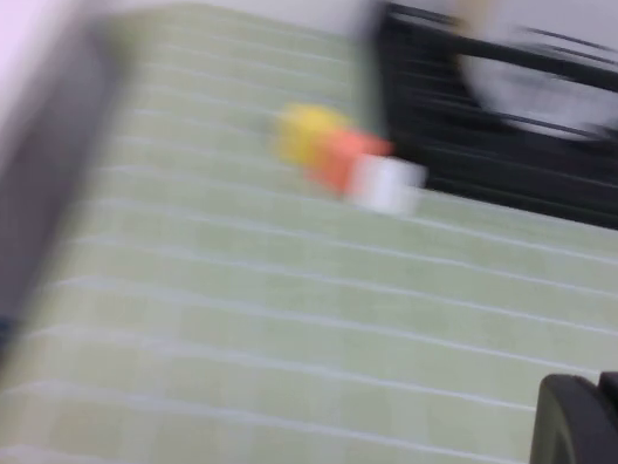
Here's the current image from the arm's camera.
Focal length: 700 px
Can you measure the point at 561,305 to the point at 533,195?
A. 7.3 centimeters
B. 11.2 centimeters
Answer:
B.
Can you measure the point at 402,215 to the point at 47,63?
A. 31.0 centimeters
B. 49.5 centimeters
Answer:
A.
Can you measure the point at 390,33 to the point at 288,65?
A. 7.4 centimeters
B. 11.9 centimeters
C. 31.3 centimeters
D. 19.3 centimeters
Answer:
B.
I want to know how far the point at 47,63 is from the camera.
A. 29.3 centimeters
B. 58.1 centimeters
Answer:
B.
Am I right that the point at 390,33 is closer to the camera than the point at 561,305, or not?
A. No
B. Yes
Answer:
A.
